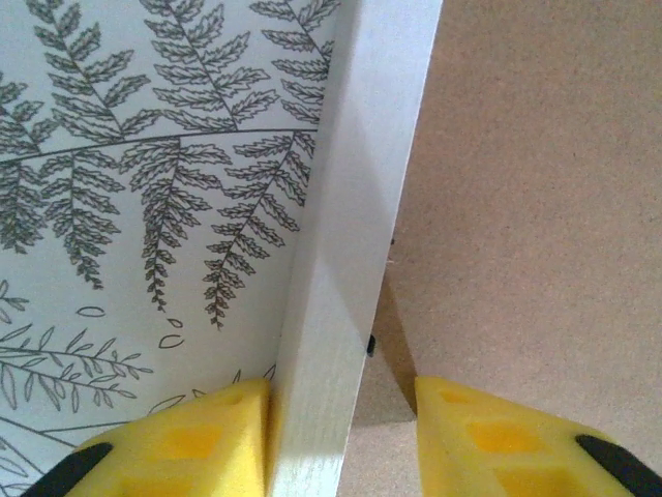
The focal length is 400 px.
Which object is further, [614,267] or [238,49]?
[614,267]

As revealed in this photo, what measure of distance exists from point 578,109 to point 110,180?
10.5 centimetres

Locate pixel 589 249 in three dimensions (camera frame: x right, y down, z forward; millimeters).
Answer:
(66, 0, 104)

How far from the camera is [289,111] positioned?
8.4 centimetres

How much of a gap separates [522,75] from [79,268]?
10.4 centimetres

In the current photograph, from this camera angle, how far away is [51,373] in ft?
0.27

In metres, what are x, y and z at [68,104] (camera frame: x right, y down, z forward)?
(-0.049, -0.027, 0.074)

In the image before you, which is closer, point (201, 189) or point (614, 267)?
point (201, 189)

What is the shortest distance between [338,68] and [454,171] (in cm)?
3.4

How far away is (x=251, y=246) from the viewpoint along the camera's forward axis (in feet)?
0.29

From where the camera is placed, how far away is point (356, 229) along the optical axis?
8.2 cm

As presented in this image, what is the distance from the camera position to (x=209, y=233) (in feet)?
0.28

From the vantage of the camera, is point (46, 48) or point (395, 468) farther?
point (395, 468)

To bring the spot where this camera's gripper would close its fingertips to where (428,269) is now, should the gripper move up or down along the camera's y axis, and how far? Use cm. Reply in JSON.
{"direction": "up", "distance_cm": 2.9}

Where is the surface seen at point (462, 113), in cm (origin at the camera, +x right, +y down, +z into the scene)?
(2.9, -3.0, 8.9)

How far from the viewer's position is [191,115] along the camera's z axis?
7.9 cm

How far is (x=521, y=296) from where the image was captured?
0.336 feet

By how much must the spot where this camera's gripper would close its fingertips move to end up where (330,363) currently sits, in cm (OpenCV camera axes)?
(-0.3, -1.0, -0.7)

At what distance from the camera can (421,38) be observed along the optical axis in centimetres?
7.7

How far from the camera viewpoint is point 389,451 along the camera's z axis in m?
0.11

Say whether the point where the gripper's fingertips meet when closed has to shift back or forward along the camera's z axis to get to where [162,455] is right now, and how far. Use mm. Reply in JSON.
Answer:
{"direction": "back", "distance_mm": 26}

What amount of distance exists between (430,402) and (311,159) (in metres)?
0.06

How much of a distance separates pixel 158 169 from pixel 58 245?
2.4 centimetres

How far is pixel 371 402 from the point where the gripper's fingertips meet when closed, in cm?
1.1
